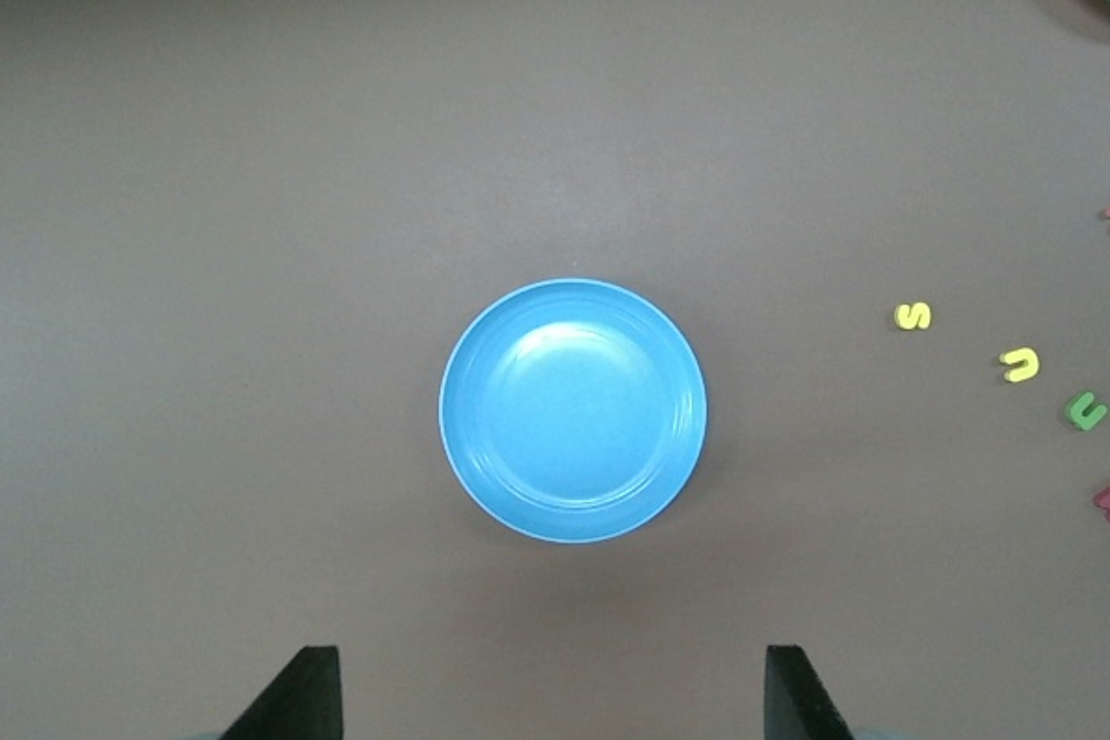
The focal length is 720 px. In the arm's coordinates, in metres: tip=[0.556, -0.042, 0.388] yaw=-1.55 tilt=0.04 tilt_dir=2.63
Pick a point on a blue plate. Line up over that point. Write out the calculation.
Blue plate: at (571, 404)
Spot straight below the gripper: (597, 409)
Error right in the picture ≈ -0.020 m
Error up in the picture ≈ 0.004 m
Picture right, in the arm's axes = (cos(yaw), sin(yaw)) = (cos(-1.55), sin(-1.55)) = (0.021, -1.000)
Picture up, in the arm's axes = (-sin(yaw), cos(yaw)) = (1.000, 0.021)
Move = error right × picture right + error up × picture up = -0.020 × (0.021, -1.000) + 0.004 × (1.000, 0.021) = (0.004, 0.020) m
New position = tip + move = (0.556, -0.042) + (0.004, 0.020) = (0.560, -0.022) m
Length of the move = √(0.004² + 0.020²) = 0.02040 m
Lined up before the move (within 0.02 m)? 0.02040 ≥ 0.02, so no
